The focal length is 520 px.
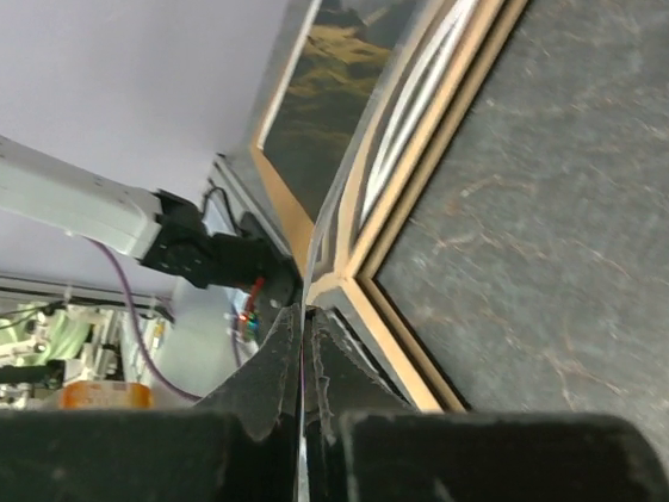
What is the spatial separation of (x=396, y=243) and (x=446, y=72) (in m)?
0.135

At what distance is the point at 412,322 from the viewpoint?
0.391m

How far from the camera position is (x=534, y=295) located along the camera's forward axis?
308mm

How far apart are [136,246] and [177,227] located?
1.78 inches

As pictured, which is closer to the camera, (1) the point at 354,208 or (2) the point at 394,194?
(2) the point at 394,194

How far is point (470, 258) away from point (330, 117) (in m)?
0.259

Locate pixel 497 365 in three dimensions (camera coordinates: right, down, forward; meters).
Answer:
(0.100, 0.070, 0.320)

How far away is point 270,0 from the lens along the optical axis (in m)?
0.788

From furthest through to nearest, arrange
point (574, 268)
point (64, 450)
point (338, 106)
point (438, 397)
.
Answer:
point (338, 106) → point (438, 397) → point (574, 268) → point (64, 450)

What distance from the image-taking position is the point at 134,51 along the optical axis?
746 millimetres

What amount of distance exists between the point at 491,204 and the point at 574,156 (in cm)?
6.1

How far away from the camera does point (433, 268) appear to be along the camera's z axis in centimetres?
38.2

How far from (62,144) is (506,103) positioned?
674 mm

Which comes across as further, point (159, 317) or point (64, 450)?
point (159, 317)

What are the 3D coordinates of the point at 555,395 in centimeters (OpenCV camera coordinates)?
(12.1, 7.9, 28.6)

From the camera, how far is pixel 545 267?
0.305 metres

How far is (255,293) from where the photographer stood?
60.2 centimetres

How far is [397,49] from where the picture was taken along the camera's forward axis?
1.528 feet

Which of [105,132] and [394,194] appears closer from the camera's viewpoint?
[394,194]

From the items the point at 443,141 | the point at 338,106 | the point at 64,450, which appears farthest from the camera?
the point at 338,106

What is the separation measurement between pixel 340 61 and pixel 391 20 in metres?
0.083

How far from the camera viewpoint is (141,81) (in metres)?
0.770

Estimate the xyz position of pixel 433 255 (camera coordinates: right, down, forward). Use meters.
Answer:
(0.073, 0.004, 0.385)
